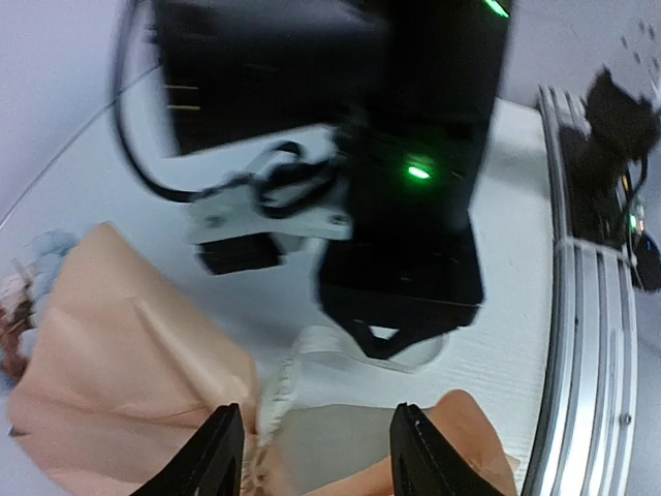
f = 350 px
Query: If you stretched a string from the point at <206, 203> straight to the point at <583, 327>, how long would it be?
Options: 31.9 cm | 17.9 cm
Result: 31.9 cm
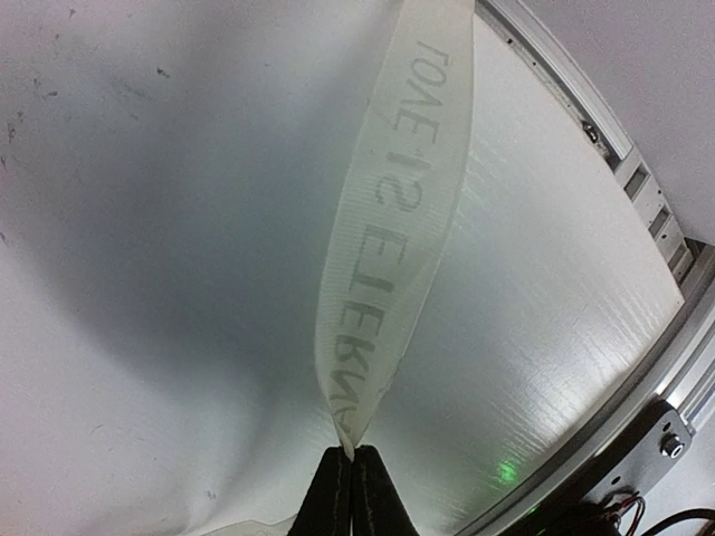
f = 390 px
Query: If you stretched a string from the point at <507, 120> straight to the point at <415, 374>, how long would it be?
Options: 6.1 cm | 9.9 cm
Result: 9.9 cm
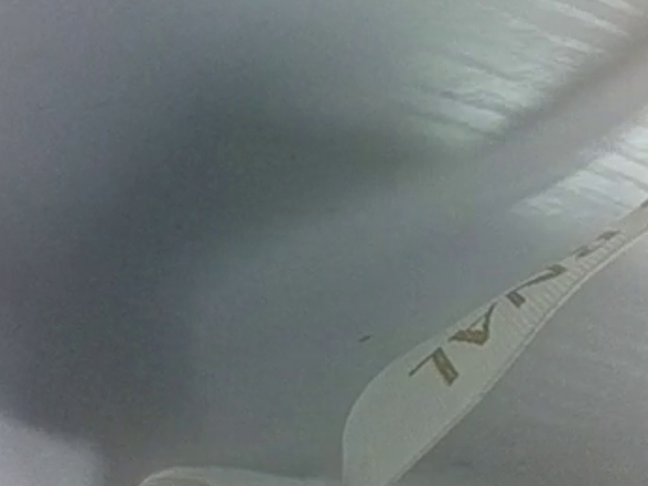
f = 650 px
Query: If you stretched a string from the point at <66, 334> straight to the point at <607, 349>, how long would it be?
Options: 7.5 cm | 11.2 cm
Result: 11.2 cm
